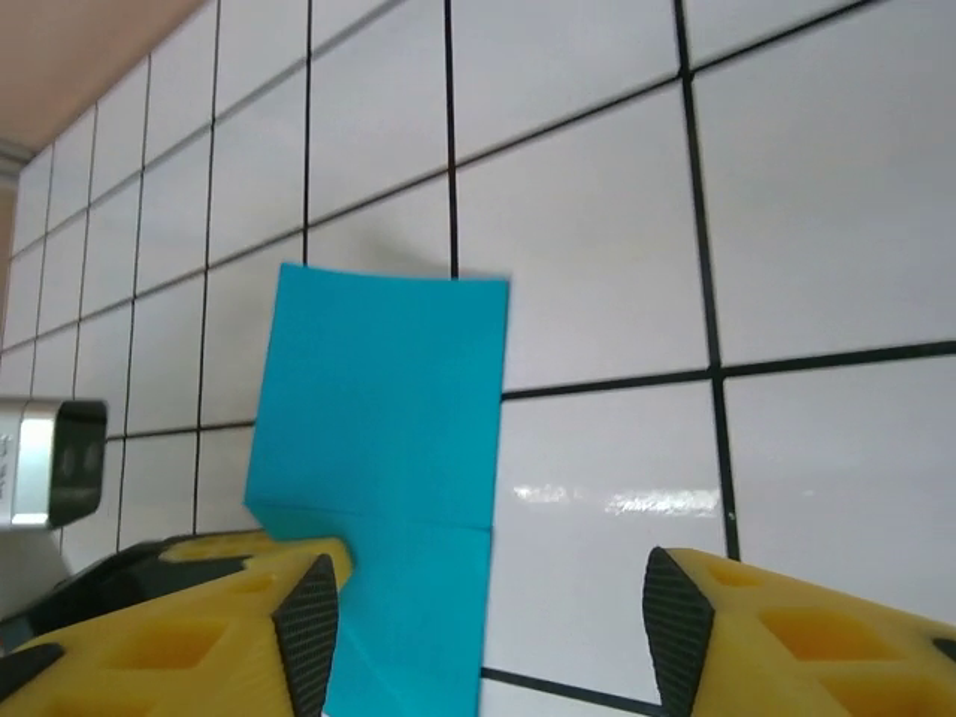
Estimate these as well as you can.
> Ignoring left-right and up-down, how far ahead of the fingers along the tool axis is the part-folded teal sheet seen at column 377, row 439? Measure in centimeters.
About 13.0 centimeters.
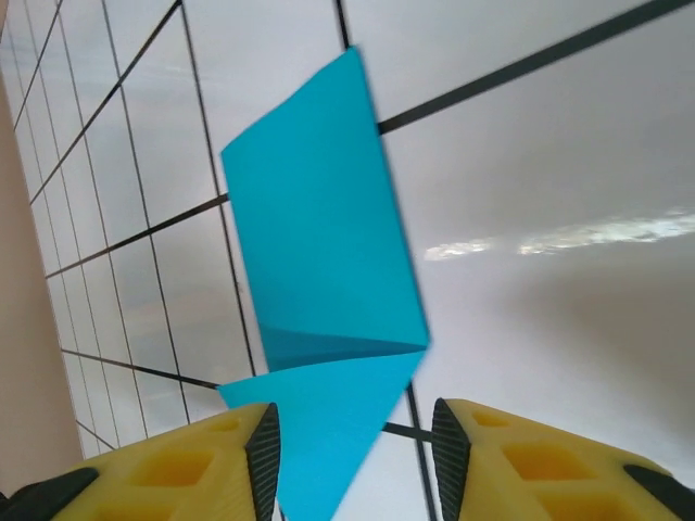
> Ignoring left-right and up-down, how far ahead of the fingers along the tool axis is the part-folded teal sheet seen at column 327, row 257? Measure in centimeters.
About 7.8 centimeters.
